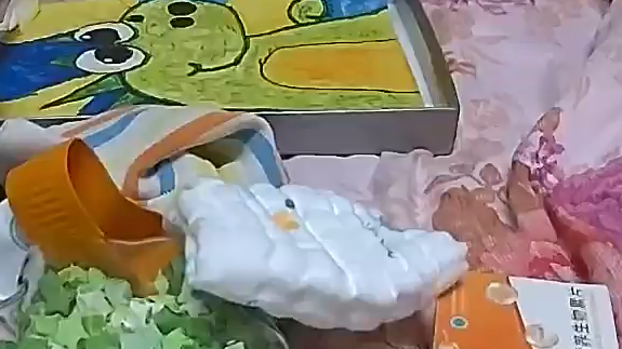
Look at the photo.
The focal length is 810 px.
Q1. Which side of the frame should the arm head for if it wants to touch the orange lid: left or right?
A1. Left

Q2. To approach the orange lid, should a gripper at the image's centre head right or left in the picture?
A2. Left

